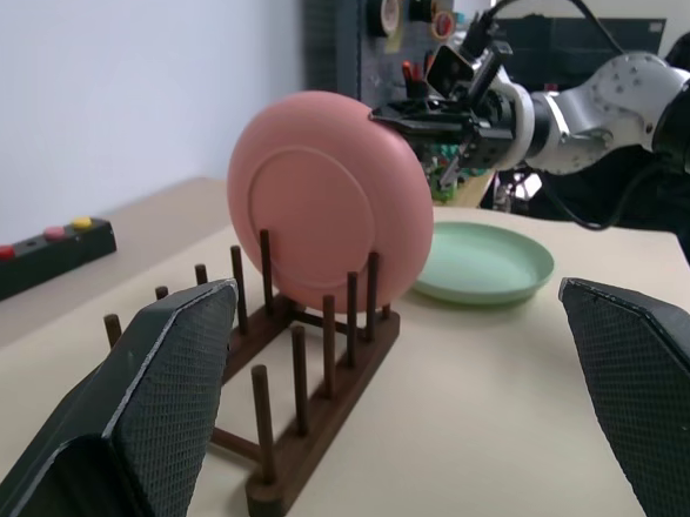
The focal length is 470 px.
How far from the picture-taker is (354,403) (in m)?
0.306

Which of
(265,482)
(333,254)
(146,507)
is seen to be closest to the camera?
(146,507)

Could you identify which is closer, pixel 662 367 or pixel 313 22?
pixel 662 367

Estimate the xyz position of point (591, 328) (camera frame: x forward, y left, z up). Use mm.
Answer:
(89, -48, -14)

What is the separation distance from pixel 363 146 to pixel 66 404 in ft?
0.826

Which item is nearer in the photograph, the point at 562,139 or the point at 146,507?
the point at 146,507

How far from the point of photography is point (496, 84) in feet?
1.134

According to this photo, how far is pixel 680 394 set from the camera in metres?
0.064

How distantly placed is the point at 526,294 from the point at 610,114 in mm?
163

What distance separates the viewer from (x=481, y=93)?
1.097ft

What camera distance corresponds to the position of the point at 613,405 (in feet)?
0.263

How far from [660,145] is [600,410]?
0.324m

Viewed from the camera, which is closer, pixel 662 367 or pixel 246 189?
pixel 662 367

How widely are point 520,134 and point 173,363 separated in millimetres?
333

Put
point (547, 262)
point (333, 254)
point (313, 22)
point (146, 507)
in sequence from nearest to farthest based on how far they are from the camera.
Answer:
point (146, 507), point (333, 254), point (547, 262), point (313, 22)

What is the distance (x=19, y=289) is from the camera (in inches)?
18.32

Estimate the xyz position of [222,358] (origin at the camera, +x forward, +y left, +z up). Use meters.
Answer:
(0.094, 0.025, -0.020)

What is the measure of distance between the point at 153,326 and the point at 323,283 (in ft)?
0.912

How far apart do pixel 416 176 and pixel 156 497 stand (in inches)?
10.15

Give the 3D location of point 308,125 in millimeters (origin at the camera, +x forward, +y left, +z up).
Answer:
(302, 24, 87)

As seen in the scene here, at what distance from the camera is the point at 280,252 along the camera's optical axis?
356 mm

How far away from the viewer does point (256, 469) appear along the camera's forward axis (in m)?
0.244

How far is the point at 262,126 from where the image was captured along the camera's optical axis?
1.042 feet
